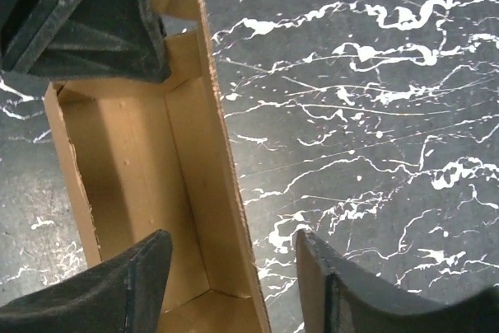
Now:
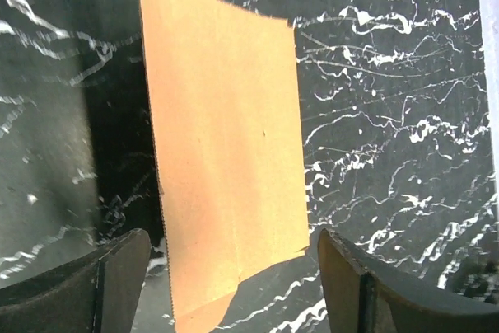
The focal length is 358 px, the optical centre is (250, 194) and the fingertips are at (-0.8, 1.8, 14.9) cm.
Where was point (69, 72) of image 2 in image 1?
[32, 130]
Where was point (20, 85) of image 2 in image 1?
out of view
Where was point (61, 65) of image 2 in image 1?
[25, 125]
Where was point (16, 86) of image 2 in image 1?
out of view
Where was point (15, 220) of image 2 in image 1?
out of view
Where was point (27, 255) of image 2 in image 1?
out of view
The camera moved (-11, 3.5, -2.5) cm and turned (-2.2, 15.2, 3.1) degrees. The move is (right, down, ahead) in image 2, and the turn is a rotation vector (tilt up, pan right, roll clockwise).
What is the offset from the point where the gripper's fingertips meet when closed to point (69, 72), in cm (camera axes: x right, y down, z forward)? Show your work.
In image 1: (32, 130)
Lens distortion: small
Corrected for the turn = (32, 130) rotated by (2.2, -15.2, -3.1) degrees = (-135, 116)
Parallax in x = -135 - 69 = -204 px
Pixels from centre = -135 - 250 = -385 px
Depth = (focal length × move right - pixels from centre × move ahead) / parallax = (358 × (-11) - (-385) × (-2.5)) / (-204) = (-3938 - 962.5) / (-204) = -4900.5 / (-204) = 24.0 cm
Right of the camera = (x - centre x) × depth / focal length = (69 - 250) × 24.0 / 358 = -12.1 cm
Down from the camera = (y - centre y) × depth / focal length = (72 - 194) × 24.0 / 358 = -8.2 cm
Offset = (right, down, depth) - fingertips = (-12.1, -8.2, 24.0) - (-0.8, 1.8, 14.9) = (-11.3, -10.0, 9.1) cm
Between the fingers? no
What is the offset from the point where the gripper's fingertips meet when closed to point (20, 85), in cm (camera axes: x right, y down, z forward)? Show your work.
In image 1: out of view, so can't triangulate
Estimated depth ≈ 22.5 cm
Right of the camera ≈ -14.6 cm
Down from the camera ≈ -7.0 cm
Offset = (right, down, depth) - fingertips = (-14.6, -7.0, 22.5) - (-0.8, 1.8, 14.9) = (-13.8, -8.8, 7.6) cm
Between the fingers? no
